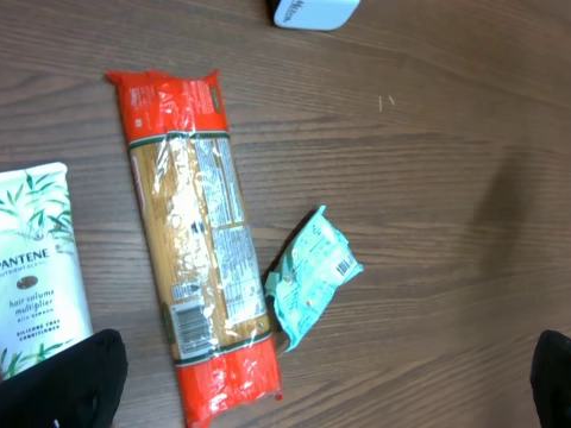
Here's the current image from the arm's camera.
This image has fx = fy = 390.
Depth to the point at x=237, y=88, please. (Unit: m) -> 0.388 m.
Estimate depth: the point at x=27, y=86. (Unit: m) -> 0.318 m.
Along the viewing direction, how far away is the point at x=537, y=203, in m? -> 0.567 m.
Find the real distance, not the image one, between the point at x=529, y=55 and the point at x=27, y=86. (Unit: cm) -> 69.1 cm.
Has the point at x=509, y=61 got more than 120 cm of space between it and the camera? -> No.
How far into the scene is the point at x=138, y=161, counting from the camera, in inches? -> 12.8 in.
